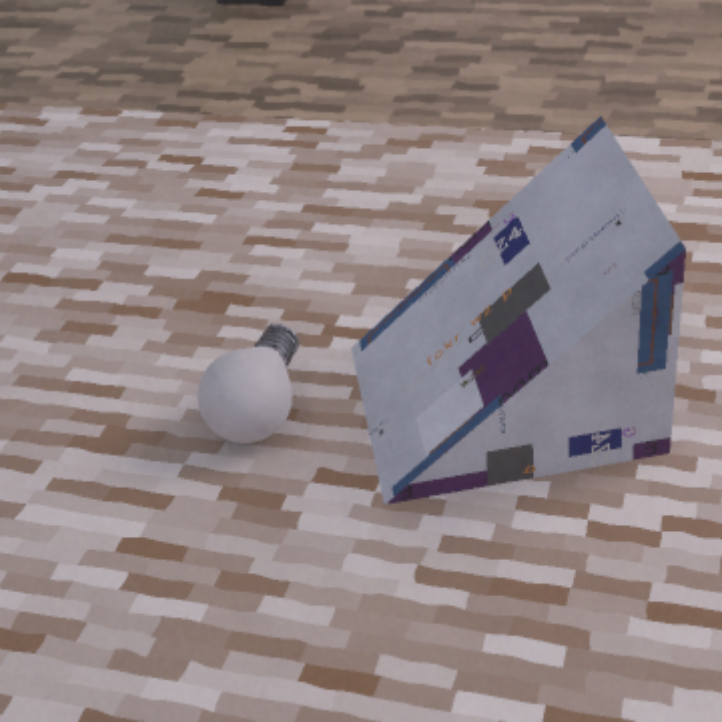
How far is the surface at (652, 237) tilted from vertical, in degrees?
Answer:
50°.
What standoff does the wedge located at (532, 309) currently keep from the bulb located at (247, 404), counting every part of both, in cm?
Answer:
2.8 cm.
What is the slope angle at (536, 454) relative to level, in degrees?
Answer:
90°.
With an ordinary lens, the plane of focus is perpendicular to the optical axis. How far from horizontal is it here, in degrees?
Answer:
51°.
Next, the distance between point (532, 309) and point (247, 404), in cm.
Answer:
11.8 cm.
